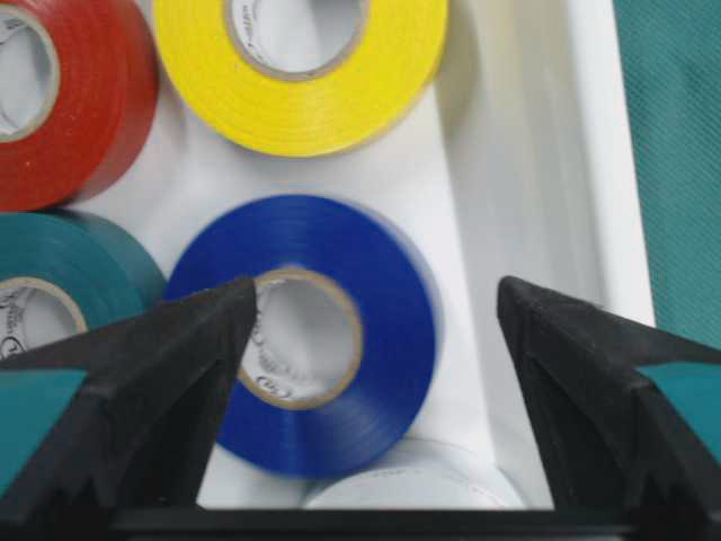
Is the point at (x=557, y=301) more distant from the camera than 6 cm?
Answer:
Yes
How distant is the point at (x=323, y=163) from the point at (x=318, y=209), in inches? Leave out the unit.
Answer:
1
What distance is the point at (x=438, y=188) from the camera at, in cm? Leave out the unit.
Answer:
19
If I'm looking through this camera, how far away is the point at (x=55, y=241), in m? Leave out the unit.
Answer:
0.19
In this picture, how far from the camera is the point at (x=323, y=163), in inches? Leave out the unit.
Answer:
8
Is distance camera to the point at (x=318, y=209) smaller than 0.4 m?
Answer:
Yes
